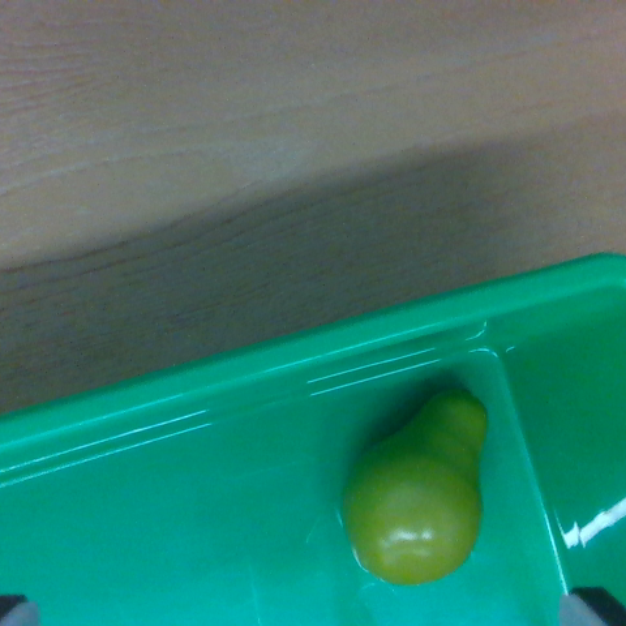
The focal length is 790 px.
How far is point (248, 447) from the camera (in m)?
0.405
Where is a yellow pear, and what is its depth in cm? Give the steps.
Position in the image: (412, 501)
Endpoints: (407, 583), (418, 413)
Apparent size = sqrt((418 - 407)^2 + (583 - 413)^2) = 170 px
Actual size: about 7.8 cm
Distance = focal length * actual size / apparent size = 790 * 7.8 / 170 = 36.2 cm
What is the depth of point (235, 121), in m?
0.408
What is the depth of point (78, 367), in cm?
40.3
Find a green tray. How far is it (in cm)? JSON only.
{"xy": [170, 496], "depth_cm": 40.2}
